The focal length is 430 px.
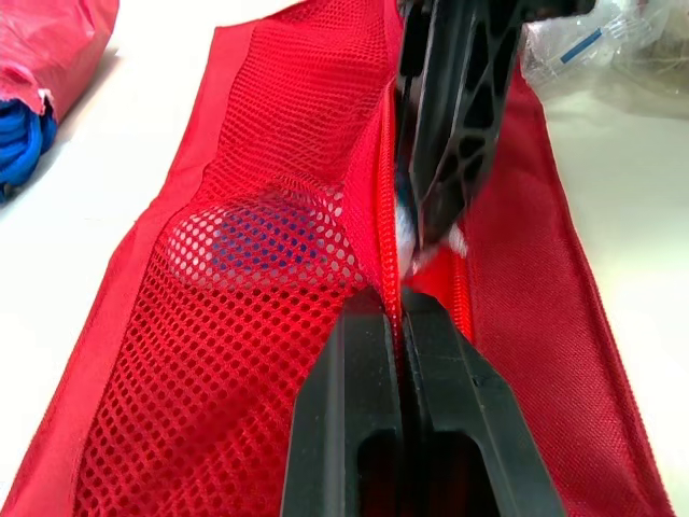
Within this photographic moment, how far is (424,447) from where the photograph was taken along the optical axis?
0.191 ft

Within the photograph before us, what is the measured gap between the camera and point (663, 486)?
0.284ft

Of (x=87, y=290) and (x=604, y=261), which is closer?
(x=604, y=261)

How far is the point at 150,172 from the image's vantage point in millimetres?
241

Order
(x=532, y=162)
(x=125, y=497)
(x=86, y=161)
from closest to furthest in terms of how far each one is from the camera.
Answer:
(x=125, y=497) < (x=532, y=162) < (x=86, y=161)

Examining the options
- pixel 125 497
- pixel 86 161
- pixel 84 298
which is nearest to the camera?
pixel 125 497

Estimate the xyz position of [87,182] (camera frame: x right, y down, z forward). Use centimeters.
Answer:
(-16.5, -5.0, 27.0)

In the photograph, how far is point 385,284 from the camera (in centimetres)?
8.1

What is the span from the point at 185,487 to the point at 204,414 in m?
0.016

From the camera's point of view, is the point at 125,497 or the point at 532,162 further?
the point at 532,162

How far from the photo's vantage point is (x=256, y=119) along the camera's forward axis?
18.1 cm

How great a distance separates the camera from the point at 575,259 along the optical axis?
4.82 inches

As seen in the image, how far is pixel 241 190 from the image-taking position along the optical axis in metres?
0.160

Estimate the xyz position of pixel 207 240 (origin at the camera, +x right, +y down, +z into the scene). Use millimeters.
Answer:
(-45, -6, 140)

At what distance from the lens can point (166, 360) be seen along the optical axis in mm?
117

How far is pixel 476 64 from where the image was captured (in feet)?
0.333

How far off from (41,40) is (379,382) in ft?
1.327

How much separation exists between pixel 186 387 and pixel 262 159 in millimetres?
94

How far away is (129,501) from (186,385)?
28 millimetres

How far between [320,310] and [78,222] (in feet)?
0.668

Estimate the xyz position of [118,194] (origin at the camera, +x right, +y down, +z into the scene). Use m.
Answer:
(-0.130, -0.038, 0.242)

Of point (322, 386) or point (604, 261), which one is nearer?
point (322, 386)

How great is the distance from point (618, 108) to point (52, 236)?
0.963 ft
